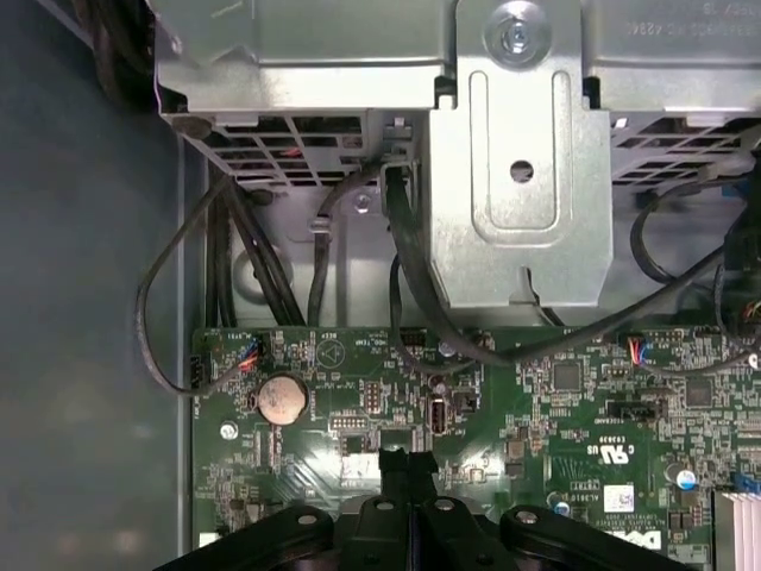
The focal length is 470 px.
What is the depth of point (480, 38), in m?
0.125
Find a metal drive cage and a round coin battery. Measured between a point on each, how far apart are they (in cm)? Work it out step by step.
Metal drive cage: pixel (523, 179), depth: about 12.5 cm
Round coin battery: pixel (283, 397), depth: about 19.8 cm
Offset across the image: about 10.9 cm
Depth offset = 19.8 - 12.5 = 7.3 cm
Straight-line distance = sqrt(offset across the image^2 + depth offset^2) = sqrt(10.9^2 + 7.3^2) = 13.1 cm
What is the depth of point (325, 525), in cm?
10.9
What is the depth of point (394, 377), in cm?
20.5
